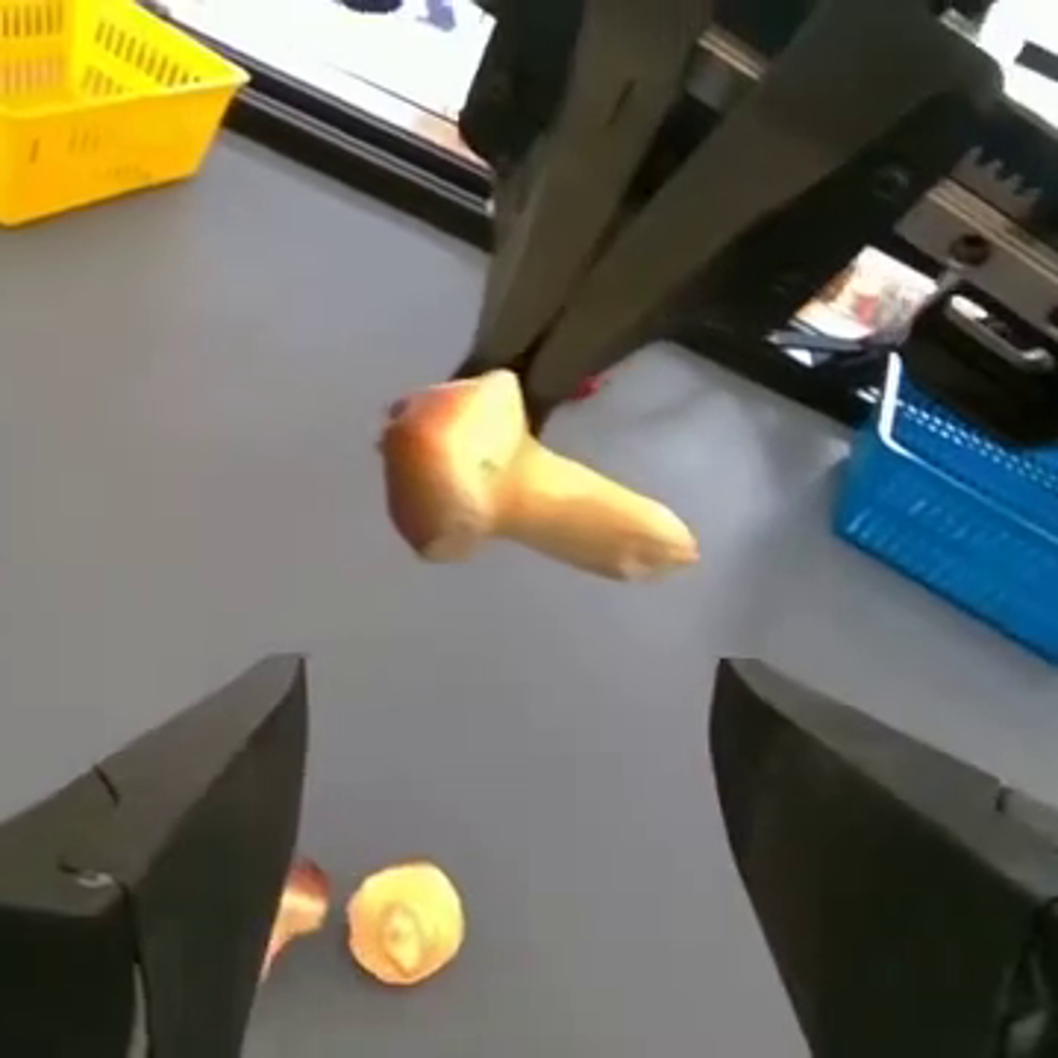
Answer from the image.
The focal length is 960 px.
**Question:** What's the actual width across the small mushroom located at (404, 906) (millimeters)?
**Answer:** 27 millimeters

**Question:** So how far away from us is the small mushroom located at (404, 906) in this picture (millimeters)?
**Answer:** 227 millimeters

